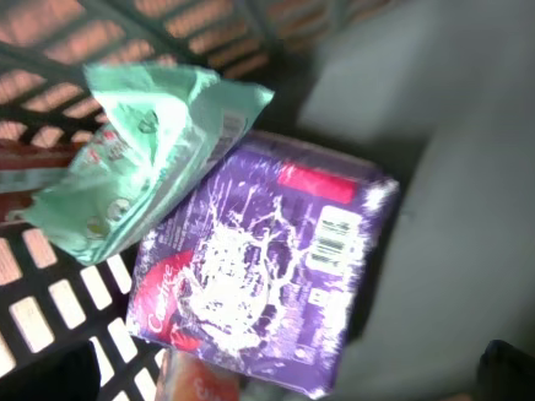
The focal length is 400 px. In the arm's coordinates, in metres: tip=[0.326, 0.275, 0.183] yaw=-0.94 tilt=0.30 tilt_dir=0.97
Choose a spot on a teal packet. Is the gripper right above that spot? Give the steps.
Teal packet: at (180, 112)
Where the gripper would land: (306, 250)
Offset right in the image ≈ -0.049 m
Offset up in the image ≈ 0.065 m
Image right, in the arm's axes = (cos(yaw), sin(yaw)) = (cos(-0.94), sin(-0.94)) = (0.590, -0.808)
Image up, in the arm's axes = (-sin(yaw), cos(yaw)) = (0.808, 0.590)
Move = offset right * image right + offset up * image up = -0.049 * (0.590, -0.808) + 0.065 * (0.808, 0.590) = (0.024, 0.078) m
New position = tip + move = (0.326, 0.275) + (0.024, 0.078) = (0.350, 0.353) m
Length of the move = sqrt(0.024^2 + 0.078^2) = 0.082 m
Lined up (within 0.02 m)? 0.082 >= 0.02, so no
